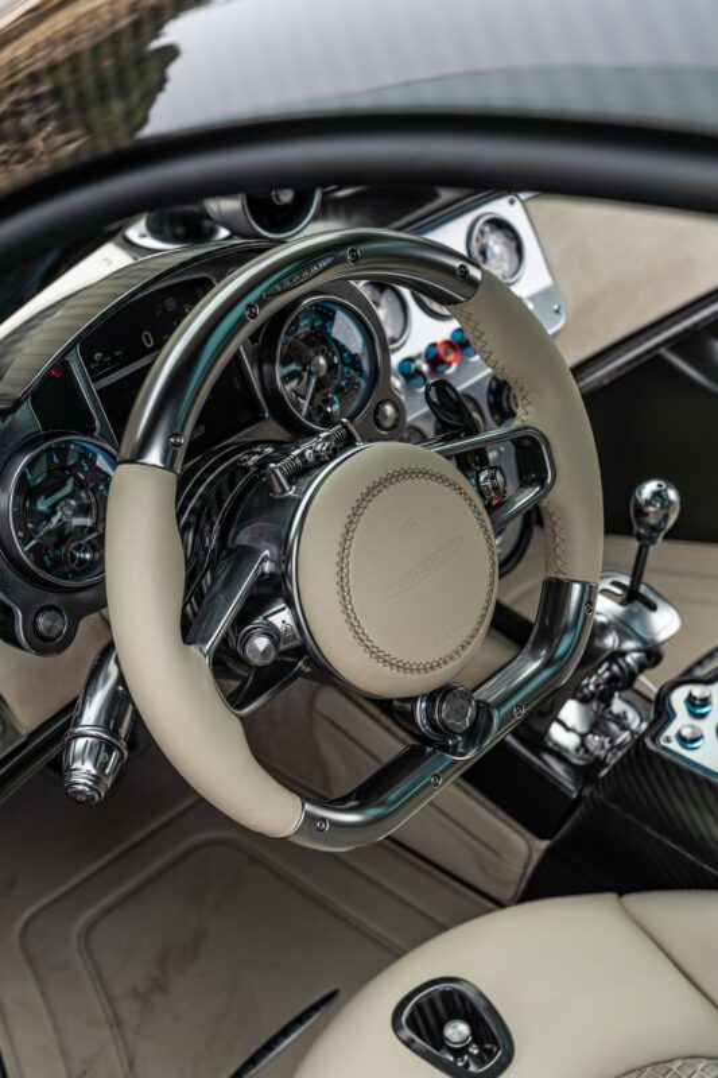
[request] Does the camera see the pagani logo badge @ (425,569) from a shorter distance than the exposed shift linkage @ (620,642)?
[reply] Yes
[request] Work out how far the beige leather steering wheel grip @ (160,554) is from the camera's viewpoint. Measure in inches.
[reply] 38.2 inches
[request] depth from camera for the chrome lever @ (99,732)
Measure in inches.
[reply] 39.6 inches
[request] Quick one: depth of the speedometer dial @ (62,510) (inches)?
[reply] 46.2 inches
